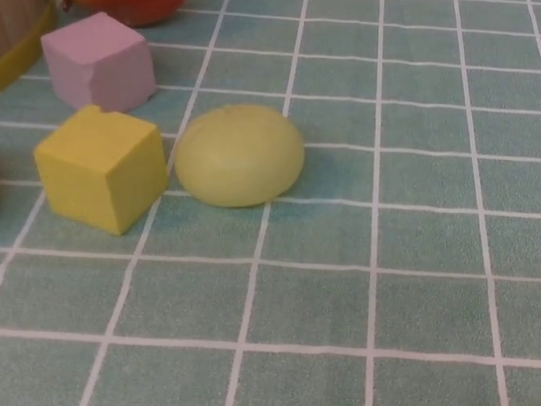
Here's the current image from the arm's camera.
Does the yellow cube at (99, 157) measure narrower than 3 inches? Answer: yep
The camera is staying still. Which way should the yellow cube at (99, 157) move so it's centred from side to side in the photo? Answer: right
